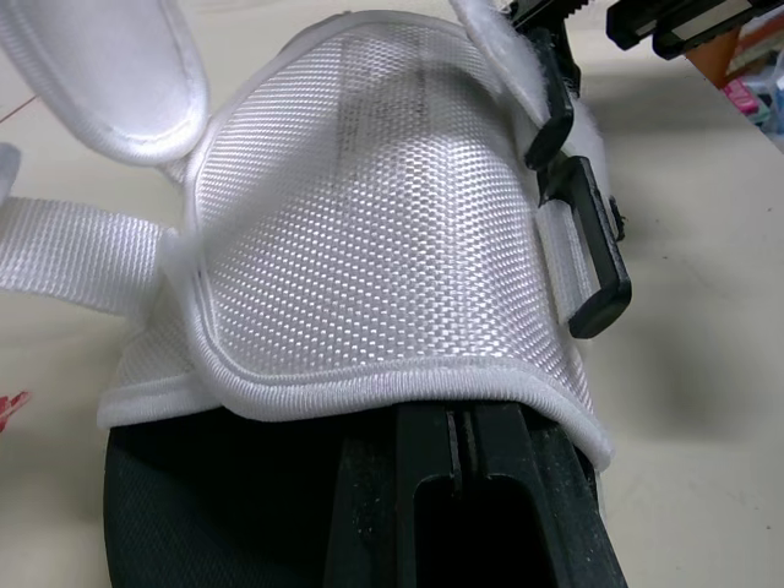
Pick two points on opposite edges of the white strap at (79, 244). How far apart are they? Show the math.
Physical size ≈ 2.1 cm
Edge pixels: (66, 300), (89, 206)
Size in the image = sqrt((89 - 66)^2 + (300 - 206)^2) = 97 px
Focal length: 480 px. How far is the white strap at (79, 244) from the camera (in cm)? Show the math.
Distance from the camera = focal length * physical size / size in the image = 480 * 2.1 / 97 = 10.4 cm
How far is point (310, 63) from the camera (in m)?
0.114
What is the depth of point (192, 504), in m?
0.097
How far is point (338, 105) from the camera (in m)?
0.101
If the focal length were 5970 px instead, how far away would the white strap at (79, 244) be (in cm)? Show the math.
Distance from the camera = focal length * physical size / size in the image = 5970 * 2.1 / 97 = 129.2 cm
